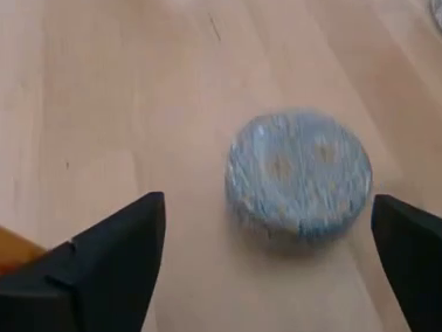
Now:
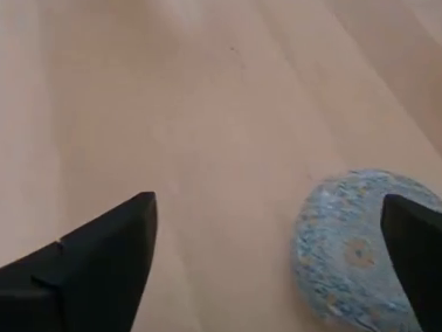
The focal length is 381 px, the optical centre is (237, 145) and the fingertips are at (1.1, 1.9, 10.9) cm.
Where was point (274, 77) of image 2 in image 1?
[243, 48]
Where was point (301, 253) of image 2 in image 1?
[232, 167]
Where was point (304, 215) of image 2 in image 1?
[239, 138]
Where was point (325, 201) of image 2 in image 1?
[259, 130]
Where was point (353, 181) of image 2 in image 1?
[285, 115]
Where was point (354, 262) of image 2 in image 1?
[272, 173]
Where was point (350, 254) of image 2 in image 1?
[270, 167]
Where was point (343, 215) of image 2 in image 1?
[270, 139]
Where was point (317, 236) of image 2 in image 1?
[245, 153]
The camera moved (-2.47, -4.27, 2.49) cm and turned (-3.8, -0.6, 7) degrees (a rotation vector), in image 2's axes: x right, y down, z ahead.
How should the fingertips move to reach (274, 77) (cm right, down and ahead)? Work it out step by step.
In image 1: (243, 48)
Lens distortion: small
Without the rotation = (243, 48) rotated by (3.8, 0.6, -7) degrees = (233, 20)
Parallax in y = 20 - 77 = -57 px
Pixels from centre = 20 - 145 = -125 px
Depth = (focal length * move down - pixels from centre * move ahead) / parallax = (381 * (-4.27) - (-125) * 2.49) / (-57) = (-1626.87 - (-311.25)) / (-57) = -1315.62 / (-57) = 23.1 cm
Right of the camera = (x - centre x) * depth / focal length = (274 - 237) * 23.1 / 381 = 2.2 cm
Down from the camera = (y - centre y) * depth / focal length = (77 - 145) * 23.1 / 381 = -4.1 cm
Offset = (right, down, depth) - fingertips = (2.2, -4.1, 23.1) - (1.1, 1.9, 10.9) = (1.1, -6.0, 12.2) cm
Between the fingers? no
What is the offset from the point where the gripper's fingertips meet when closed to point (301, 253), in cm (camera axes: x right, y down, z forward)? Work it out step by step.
In image 1: (232, 167)
Lens distortion: small
Without the rotation = (232, 167) rotated by (3.8, 0.6, -7) degrees = (237, 142)
Parallax in y = 142 - 253 = -111 px
Pixels from centre = 142 - 145 = -3 px
Depth = (focal length * move down - pixels from centre * move ahead) / parallax = (381 * (-4.27) - (-3) * 2.49) / (-111) = (-1626.87 - (-7.47)) / (-111) = -1619.4 / (-111) = 14.6 cm
Right of the camera = (x - centre x) * depth / focal length = (301 - 237) * 14.6 / 381 = 2.5 cm
Down from the camera = (y - centre y) * depth / focal length = (253 - 145) * 14.6 / 381 = 4.1 cm
Offset = (right, down, depth) - fingertips = (2.5, 4.1, 14.6) - (1.1, 1.9, 10.9) = (1.4, 2.2, 3.7) cm
Between the fingers? no
